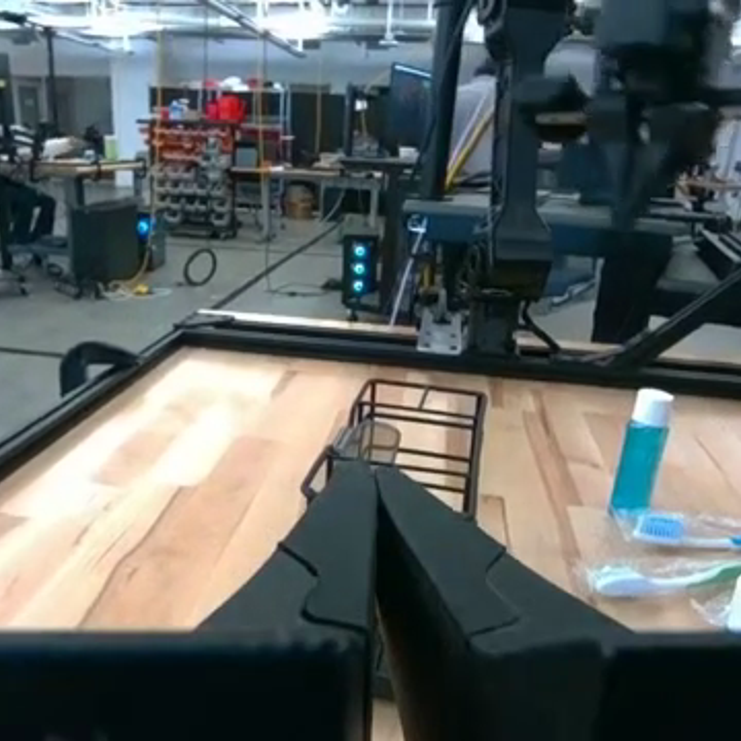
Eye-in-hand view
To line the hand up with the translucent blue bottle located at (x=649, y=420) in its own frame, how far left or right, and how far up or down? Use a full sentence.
The sideways and vertical offset from the gripper's axis to the translucent blue bottle located at (x=649, y=420) is 22.1 cm to the right and 12.8 cm down.
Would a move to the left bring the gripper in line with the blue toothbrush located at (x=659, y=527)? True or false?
false
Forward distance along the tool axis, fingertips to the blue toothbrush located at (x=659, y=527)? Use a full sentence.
Counting only the direction the gripper points, the blue toothbrush located at (x=659, y=527) is ahead of the jaw tips by 31.4 cm.
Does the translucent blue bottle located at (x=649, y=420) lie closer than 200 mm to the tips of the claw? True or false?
false
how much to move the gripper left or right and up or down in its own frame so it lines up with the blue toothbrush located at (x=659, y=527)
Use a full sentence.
In the gripper's own frame, pointing the fingers straight at the blue toothbrush located at (x=659, y=527) calls for a shift of 23.9 cm to the right and 20.9 cm down.
